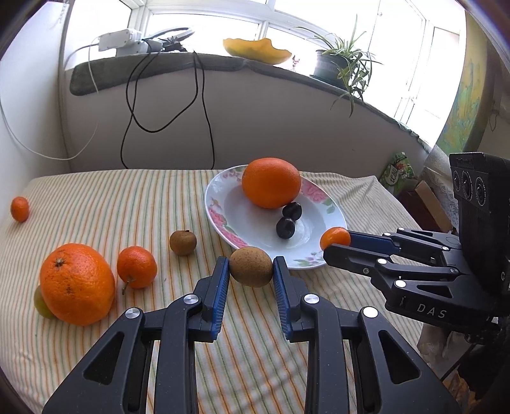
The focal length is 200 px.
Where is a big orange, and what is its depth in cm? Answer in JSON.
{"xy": [271, 182], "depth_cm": 22.1}
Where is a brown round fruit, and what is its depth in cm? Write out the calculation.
Position in the image: (250, 265)
Edges: (229, 267), (272, 267)
Size in pixels = 272 - 229 = 43 px
Physical size: about 2.5 cm
Distance from the camera = focal length * physical size / size in pixels = 200 * 2.5 / 43 = 11.6 cm
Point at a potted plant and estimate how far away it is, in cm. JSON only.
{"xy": [342, 65], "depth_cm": 36.6}
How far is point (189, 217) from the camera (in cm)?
22.5
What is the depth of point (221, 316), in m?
0.080
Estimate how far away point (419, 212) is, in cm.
59.9
